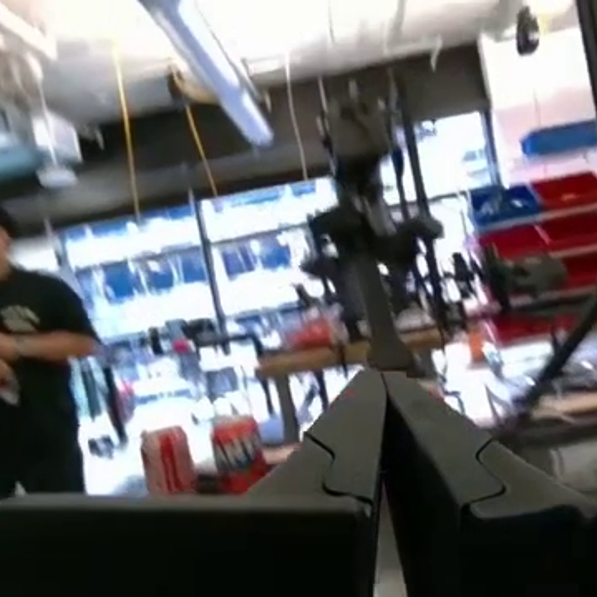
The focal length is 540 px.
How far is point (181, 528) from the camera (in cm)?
3.5
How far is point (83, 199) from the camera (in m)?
4.682
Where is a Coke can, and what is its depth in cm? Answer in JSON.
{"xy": [169, 473], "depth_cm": 72.8}
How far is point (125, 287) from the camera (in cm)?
463.1
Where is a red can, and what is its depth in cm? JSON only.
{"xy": [236, 430], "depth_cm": 70.1}
